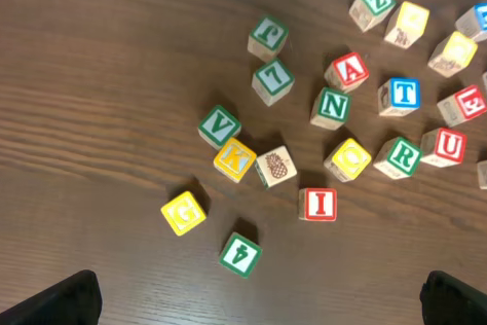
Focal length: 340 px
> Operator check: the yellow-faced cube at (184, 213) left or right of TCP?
Left.
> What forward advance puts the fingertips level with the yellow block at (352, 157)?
~22.3 cm.
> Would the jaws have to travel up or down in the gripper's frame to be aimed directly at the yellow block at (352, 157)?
Down.
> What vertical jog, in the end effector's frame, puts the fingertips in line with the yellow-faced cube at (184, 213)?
9.2 cm down.
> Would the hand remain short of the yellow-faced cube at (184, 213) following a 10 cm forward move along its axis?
Yes.
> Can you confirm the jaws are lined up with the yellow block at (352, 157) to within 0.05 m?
No.
